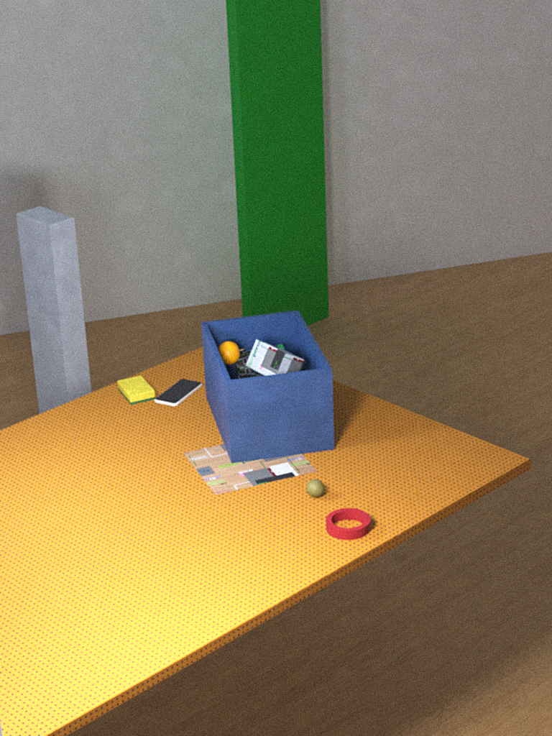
When the surface at (361, 530) and the phone at (178, 392) are compared by camera distance, the farther is the phone at (178, 392).
The distance from the box at (273, 359) to the phone at (178, 392) is 1.3 feet.
The surface at (235, 373) appears at a camera distance of 13.7 feet.
The distance separating the ball at (315, 488) and the surface at (235, 373) is roughly 2.0 feet.
The surface at (442, 216) is at a depth of 22.5 feet.
Between the surface at (368, 551) and the surface at (361, 530), the distance is 0.2 feet.
A string stretched from the surface at (280, 341) to the surface at (219, 359) would measure 1.0 feet.
As the crow flies, the surface at (442, 216) to the surface at (371, 139) is 1.7 feet.
